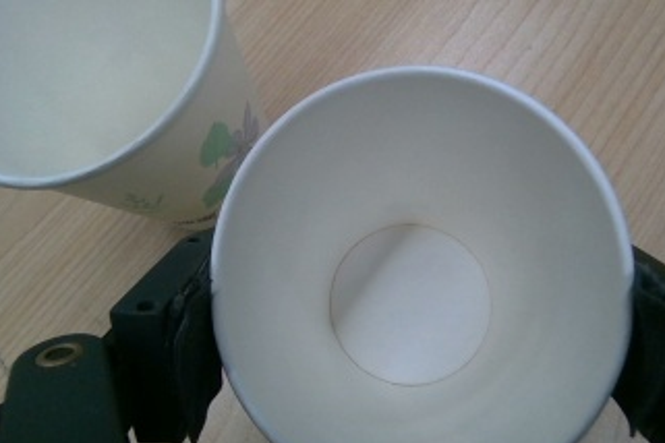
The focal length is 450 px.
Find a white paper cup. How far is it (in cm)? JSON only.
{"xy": [423, 253], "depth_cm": 14.1}
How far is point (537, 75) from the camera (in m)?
0.165
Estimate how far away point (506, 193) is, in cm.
9.9
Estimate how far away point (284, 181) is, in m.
0.092
